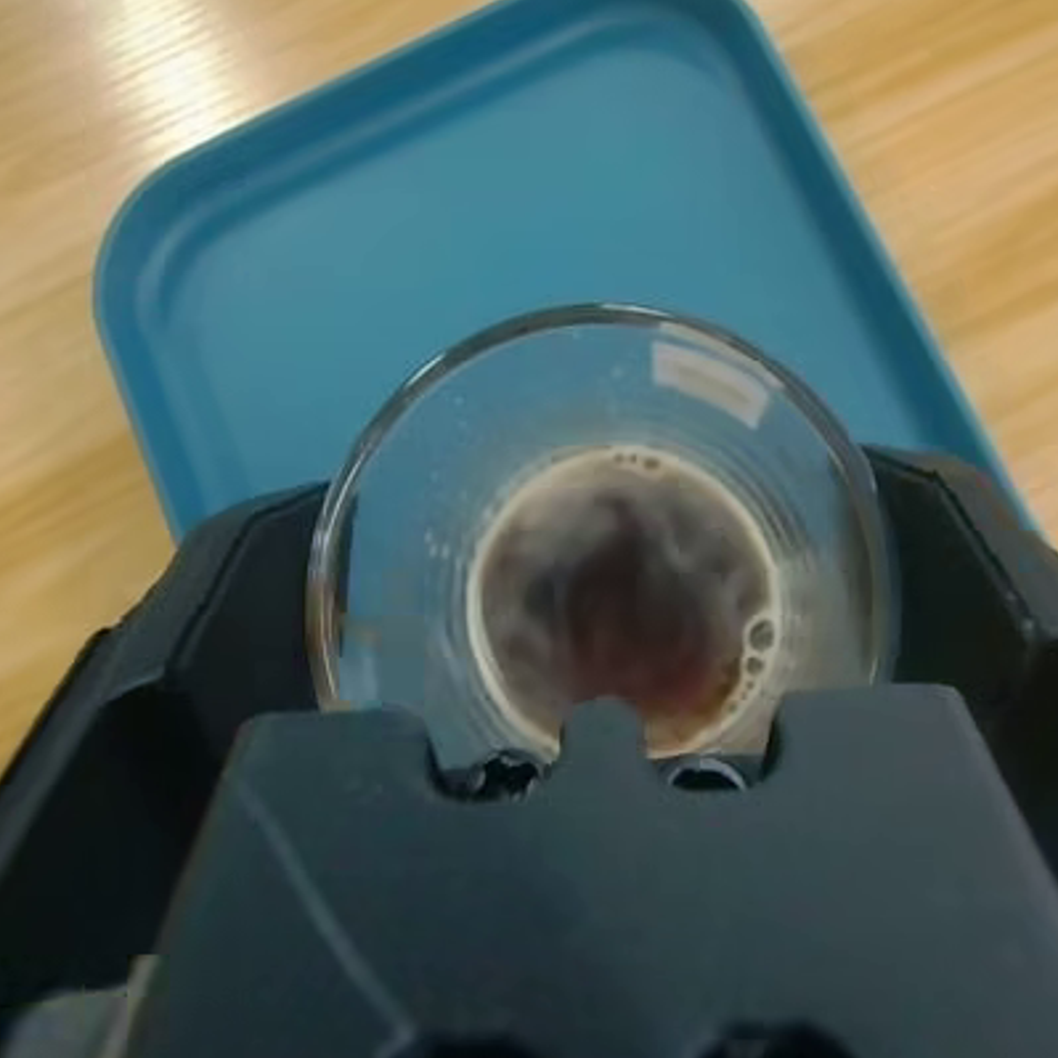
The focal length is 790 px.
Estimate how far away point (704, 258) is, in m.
0.188
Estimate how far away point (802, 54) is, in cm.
19.3
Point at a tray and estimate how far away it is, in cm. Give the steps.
Position in the image: (603, 141)
Edge pixels: (99, 257), (867, 225)
Apparent span = sqrt((867 - 99)^2 + (257 - 225)^2) = 769 px
Physical span: about 18.6 cm
Distance from the camera = focal length * physical span / apparent span = 790 * 18.6 / 769 = 19.1 cm
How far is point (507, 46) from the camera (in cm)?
19.7
